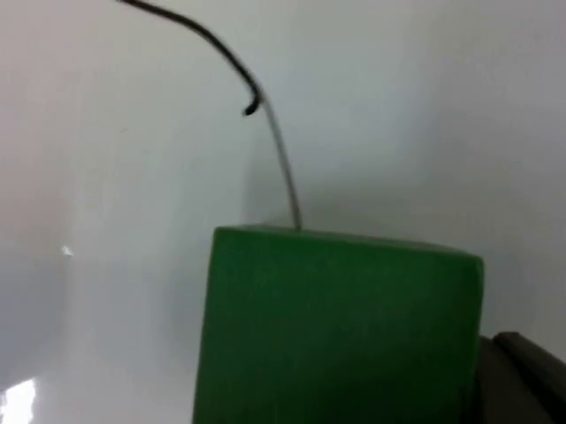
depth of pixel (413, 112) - 6 inches
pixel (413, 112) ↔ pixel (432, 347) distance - 3 inches
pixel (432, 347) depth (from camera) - 4 inches
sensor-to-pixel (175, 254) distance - 6 inches
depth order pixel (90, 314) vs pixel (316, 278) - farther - Pixel (90, 314)
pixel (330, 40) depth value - 6 inches
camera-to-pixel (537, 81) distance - 6 inches
